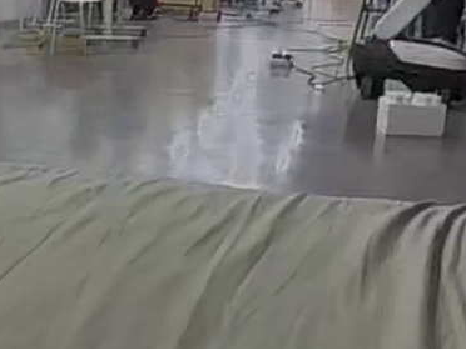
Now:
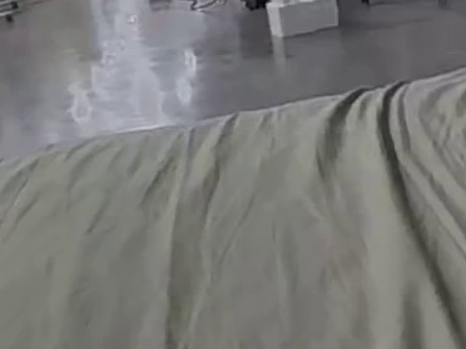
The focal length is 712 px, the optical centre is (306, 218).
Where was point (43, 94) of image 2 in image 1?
[147, 124]
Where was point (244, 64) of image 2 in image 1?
[344, 149]
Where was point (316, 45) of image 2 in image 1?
[415, 150]
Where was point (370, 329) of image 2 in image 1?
out of view
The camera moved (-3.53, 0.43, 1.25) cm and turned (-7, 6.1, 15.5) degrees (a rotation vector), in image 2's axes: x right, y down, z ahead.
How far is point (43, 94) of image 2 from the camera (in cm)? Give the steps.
Same point in image 1: (147, 124)
Lens distortion: too large to triangulate
Estimated depth ≈ 341.3 cm
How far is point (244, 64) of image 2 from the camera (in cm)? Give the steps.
Same point in image 1: (344, 149)
Lens distortion: small
Corrected for the turn = (344, 149) rotated by (7, -6.1, -15.5) degrees = (237, 63)
Parallax in x = 237 − 244 = -7 px, too small to triangulate
Estimated depth ≈ 319.2 cm
